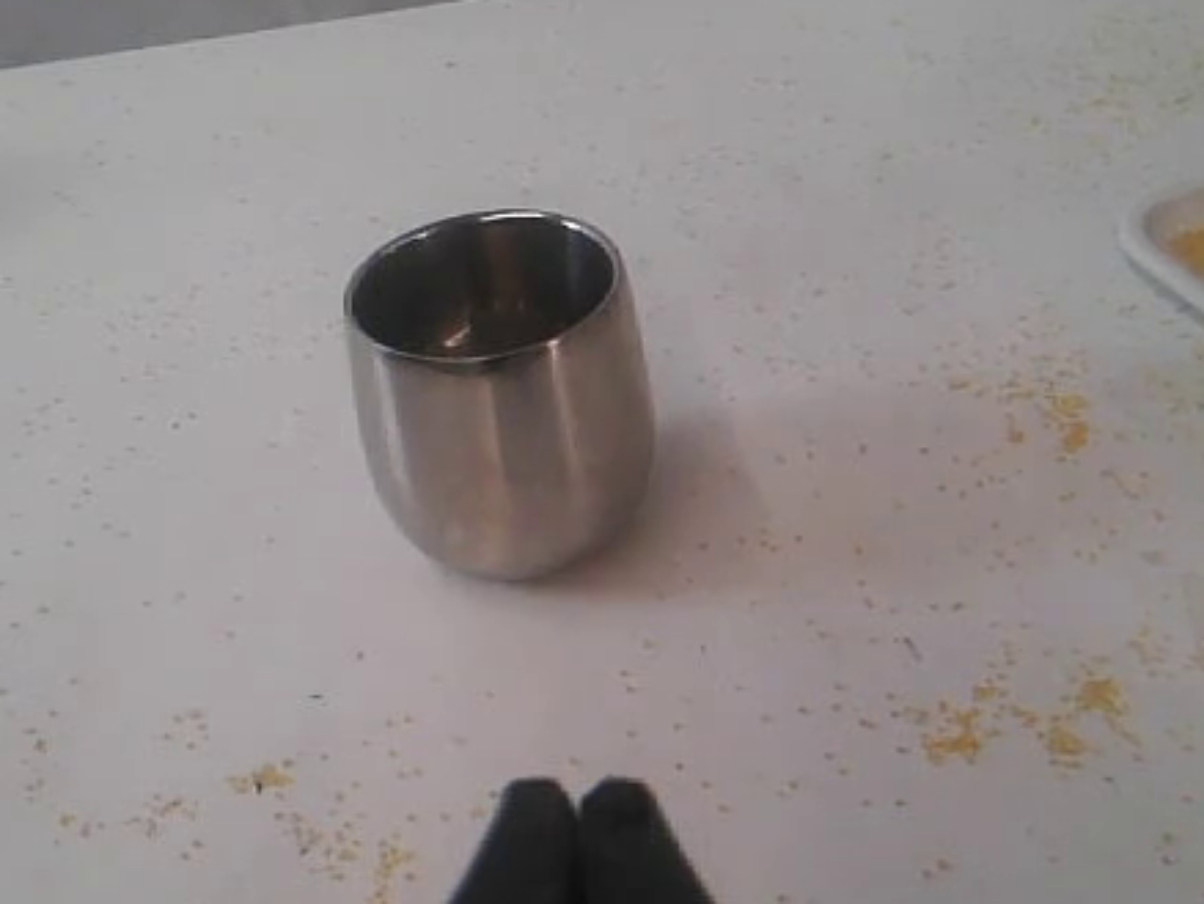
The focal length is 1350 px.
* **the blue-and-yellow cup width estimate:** No blue-and-yellow cup in this image
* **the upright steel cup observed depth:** 304 mm
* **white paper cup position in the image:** Not in view
